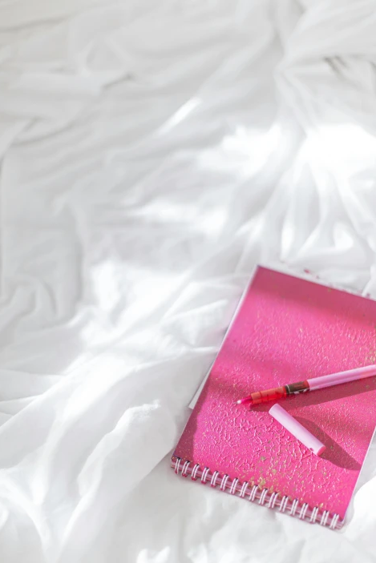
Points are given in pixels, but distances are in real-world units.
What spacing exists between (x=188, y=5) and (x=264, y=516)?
891mm

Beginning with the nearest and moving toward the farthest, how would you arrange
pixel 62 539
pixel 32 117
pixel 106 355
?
pixel 62 539, pixel 106 355, pixel 32 117

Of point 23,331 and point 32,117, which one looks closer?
point 23,331

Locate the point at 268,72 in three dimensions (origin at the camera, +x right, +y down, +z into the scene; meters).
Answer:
(0.14, -0.36, 1.14)

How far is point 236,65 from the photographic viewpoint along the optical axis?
3.68 feet

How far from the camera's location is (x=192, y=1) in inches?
46.5

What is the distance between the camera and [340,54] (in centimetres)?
111

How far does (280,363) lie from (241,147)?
394 millimetres

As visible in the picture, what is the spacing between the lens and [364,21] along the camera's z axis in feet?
3.62

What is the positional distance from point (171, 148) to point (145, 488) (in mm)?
563

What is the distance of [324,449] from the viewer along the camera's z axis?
767 millimetres

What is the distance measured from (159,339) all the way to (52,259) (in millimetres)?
220

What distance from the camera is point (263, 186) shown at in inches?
40.0

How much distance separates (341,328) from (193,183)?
1.10 ft

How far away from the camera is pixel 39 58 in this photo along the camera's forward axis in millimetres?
1141

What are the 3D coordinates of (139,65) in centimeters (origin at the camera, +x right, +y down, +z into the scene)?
(-8, -38, 113)

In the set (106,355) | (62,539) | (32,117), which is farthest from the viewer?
(32,117)

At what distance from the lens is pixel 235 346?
86 cm

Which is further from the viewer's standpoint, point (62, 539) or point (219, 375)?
point (219, 375)

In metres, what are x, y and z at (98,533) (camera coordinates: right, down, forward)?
(-0.10, 0.27, 0.69)

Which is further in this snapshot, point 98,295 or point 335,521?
point 98,295

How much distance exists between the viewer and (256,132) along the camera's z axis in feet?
3.54

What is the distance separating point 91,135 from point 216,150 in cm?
21
